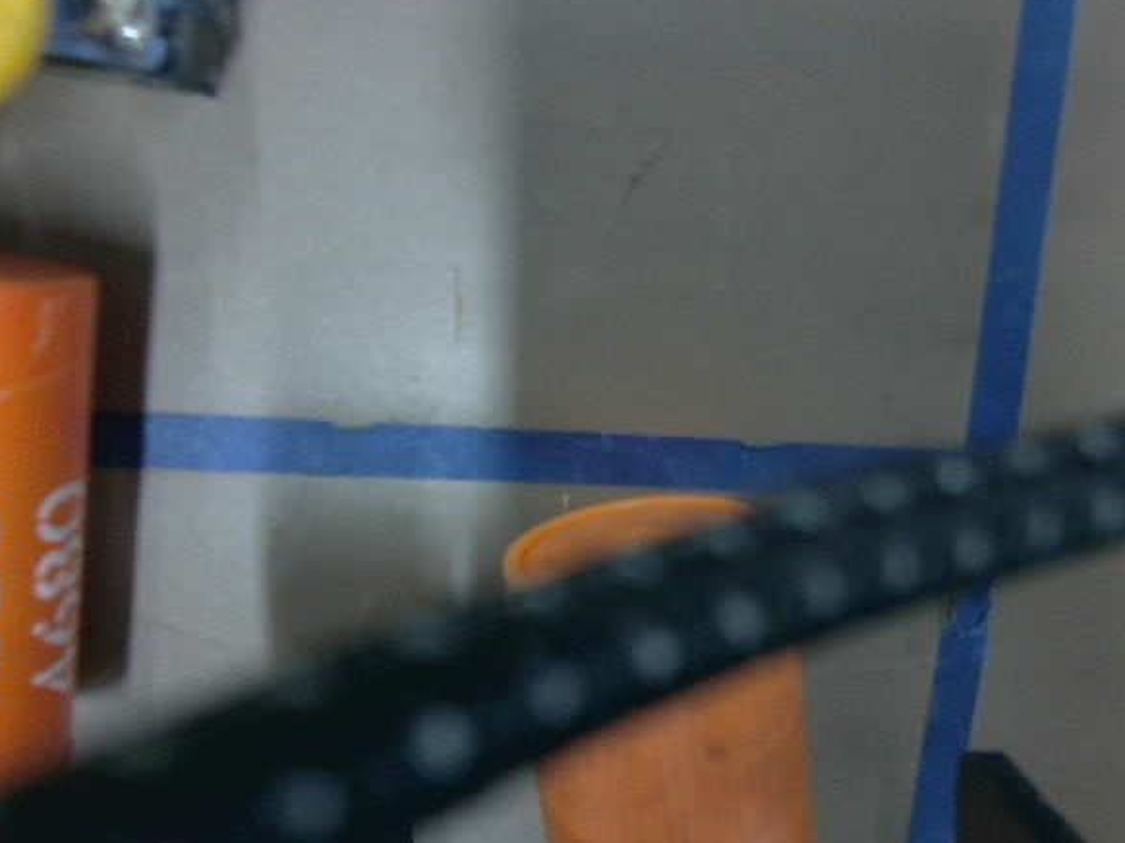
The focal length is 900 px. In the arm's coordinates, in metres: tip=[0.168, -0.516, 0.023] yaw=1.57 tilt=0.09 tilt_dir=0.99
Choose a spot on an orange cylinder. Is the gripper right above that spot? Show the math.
Orange cylinder: pixel (679, 745)
Spot straight below the gripper: (676, 777)
Offset right in the picture ≈ -0.001 m
Offset up in the picture ≈ 0.012 m
Picture right, in the arm's axes = (cos(yaw), sin(yaw)) = (cos(1.57), sin(1.57)) = (0.001, 1.000)
Picture up, in the arm's axes = (-sin(yaw), cos(yaw)) = (-1.000, 0.001)
Move = offset right × picture right + offset up × picture up = -0.001 × (0.001, 1.000) + 0.012 × (-1.000, 0.001) = (-0.012, -0.001) m
Goal = tip + move = (0.168, -0.516) + (-0.012, -0.001) = (0.156, -0.517) m
Distance to move = √((-0.012)² + (-0.001)²) = 0.012 m
Lined up (within 0.02 m)? 0.012 < 0.02, so yes
